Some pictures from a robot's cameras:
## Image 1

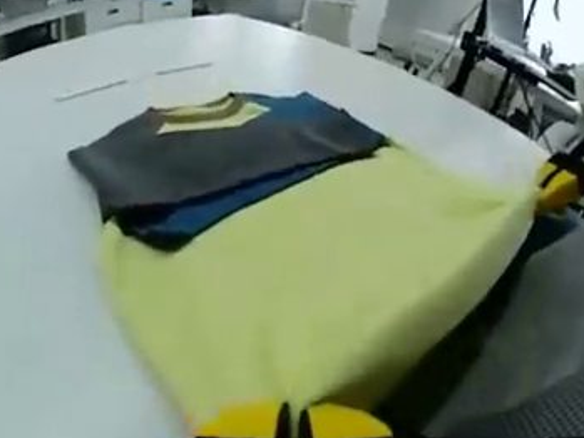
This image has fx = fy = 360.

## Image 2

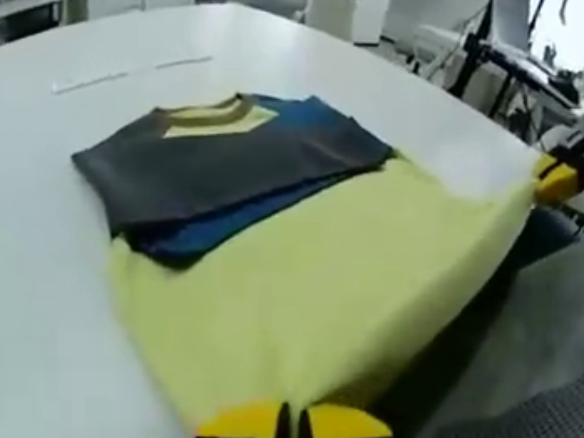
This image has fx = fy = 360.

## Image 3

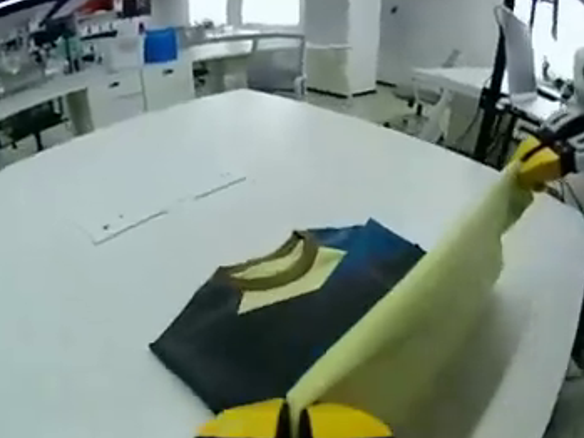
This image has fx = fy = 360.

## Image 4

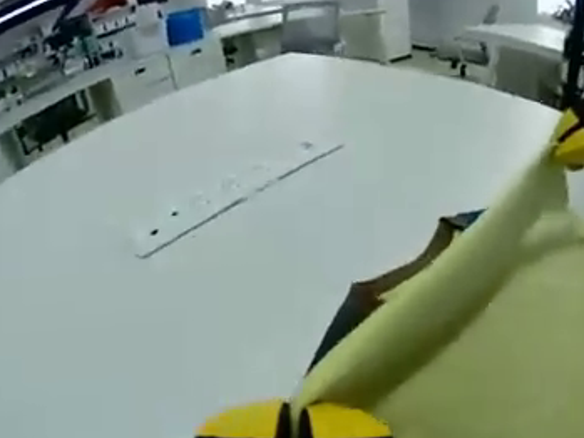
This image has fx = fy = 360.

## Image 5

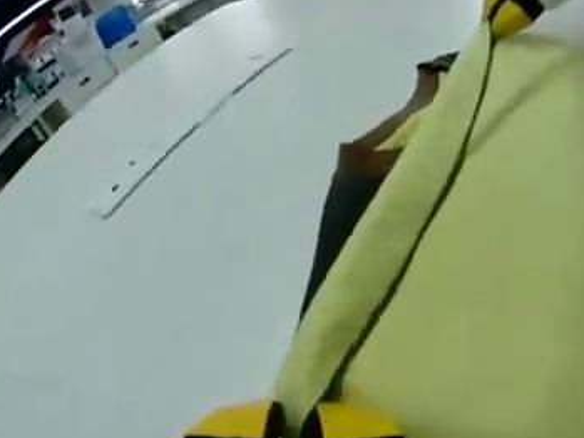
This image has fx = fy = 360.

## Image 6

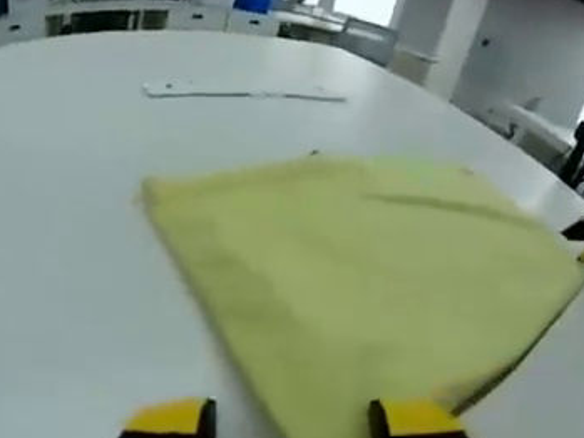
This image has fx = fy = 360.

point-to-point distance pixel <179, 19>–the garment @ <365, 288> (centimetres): 234.8
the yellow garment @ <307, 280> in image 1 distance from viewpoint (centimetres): 20.4
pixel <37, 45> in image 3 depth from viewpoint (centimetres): 440.2
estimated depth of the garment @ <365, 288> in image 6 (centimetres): 19.0
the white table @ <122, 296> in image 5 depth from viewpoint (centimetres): 20.5
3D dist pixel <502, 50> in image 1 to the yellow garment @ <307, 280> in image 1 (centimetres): 80.3
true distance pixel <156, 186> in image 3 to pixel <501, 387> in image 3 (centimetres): 60.7
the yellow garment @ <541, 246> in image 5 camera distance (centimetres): 12.7
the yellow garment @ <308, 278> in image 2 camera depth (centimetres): 23.6
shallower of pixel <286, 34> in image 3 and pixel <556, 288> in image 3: pixel <556, 288> in image 3
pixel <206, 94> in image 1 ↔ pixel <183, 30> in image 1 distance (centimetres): 56.0
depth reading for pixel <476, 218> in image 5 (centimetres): 14.8
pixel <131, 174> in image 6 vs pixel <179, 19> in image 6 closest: pixel <131, 174> in image 6
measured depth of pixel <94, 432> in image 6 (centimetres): 9.7
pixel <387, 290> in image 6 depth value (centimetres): 19.4
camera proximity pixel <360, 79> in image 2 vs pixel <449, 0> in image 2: pixel <360, 79> in image 2
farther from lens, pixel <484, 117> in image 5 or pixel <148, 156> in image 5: pixel <148, 156> in image 5
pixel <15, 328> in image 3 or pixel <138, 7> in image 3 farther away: pixel <138, 7> in image 3
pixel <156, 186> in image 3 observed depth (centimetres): 60.9
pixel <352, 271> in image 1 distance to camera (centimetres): 20.8
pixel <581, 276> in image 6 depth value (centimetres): 27.8
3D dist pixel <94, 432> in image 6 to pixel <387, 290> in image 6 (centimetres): 16.5
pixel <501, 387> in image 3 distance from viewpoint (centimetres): 27.6
